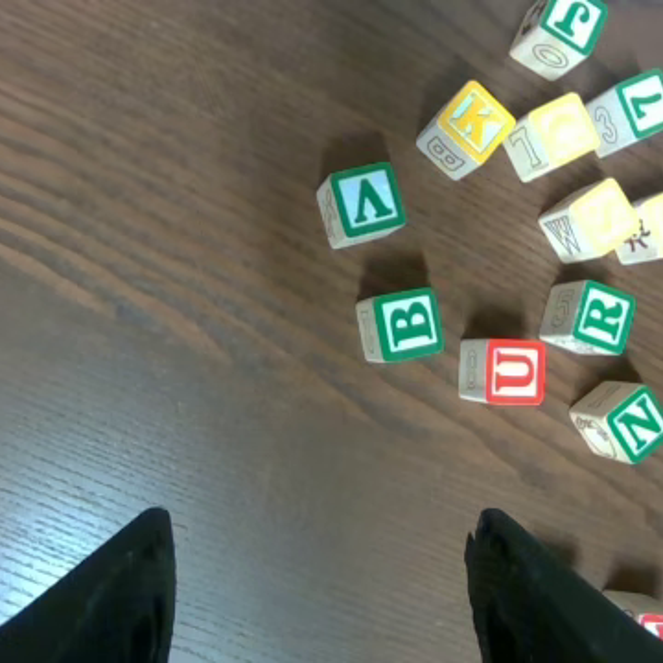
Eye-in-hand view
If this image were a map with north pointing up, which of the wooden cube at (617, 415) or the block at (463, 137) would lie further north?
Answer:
the block
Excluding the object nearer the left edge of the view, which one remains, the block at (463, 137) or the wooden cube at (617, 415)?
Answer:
the wooden cube
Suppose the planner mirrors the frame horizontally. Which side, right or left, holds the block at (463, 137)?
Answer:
left
